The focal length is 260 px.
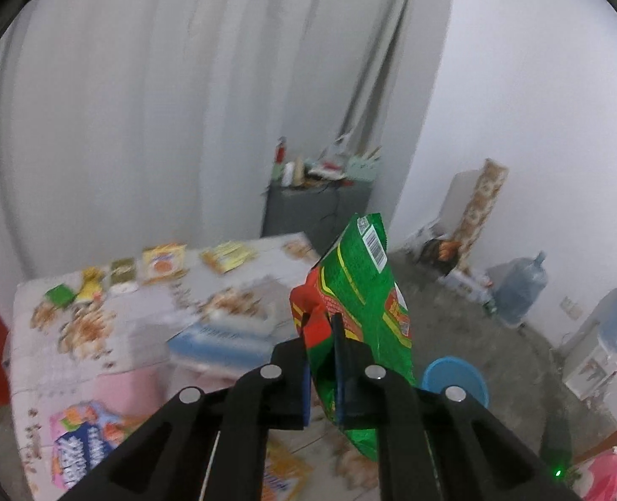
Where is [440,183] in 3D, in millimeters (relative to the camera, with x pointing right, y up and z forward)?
(899, 470, 1579)

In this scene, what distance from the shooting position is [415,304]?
4.105 feet

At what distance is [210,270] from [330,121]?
1.177 m

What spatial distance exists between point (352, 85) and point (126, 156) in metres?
1.208

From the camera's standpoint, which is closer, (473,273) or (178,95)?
(178,95)

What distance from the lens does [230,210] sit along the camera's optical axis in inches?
45.51

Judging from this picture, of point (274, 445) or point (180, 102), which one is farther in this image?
point (180, 102)

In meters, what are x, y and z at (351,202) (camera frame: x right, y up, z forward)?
(0.226, 0.258, 1.359)

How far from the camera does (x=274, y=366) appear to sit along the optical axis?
0.261 ft

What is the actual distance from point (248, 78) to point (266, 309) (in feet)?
2.991

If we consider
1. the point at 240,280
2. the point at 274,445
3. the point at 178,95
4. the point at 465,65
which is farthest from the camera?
the point at 465,65

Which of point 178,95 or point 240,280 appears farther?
point 178,95

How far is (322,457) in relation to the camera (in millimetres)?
250

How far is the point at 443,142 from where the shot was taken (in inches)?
53.01

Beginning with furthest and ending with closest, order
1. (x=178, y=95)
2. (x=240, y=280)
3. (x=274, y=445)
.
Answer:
(x=178, y=95)
(x=240, y=280)
(x=274, y=445)

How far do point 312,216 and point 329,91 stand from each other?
702 mm

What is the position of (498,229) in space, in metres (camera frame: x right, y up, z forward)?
(1.254, 0.156, 1.383)

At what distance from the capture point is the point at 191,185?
1.007 m

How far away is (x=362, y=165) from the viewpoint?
4.461 feet

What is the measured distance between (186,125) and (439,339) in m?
1.435

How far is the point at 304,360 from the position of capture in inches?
3.42

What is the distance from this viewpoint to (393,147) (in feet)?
4.432

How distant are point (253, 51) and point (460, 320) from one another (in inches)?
63.66
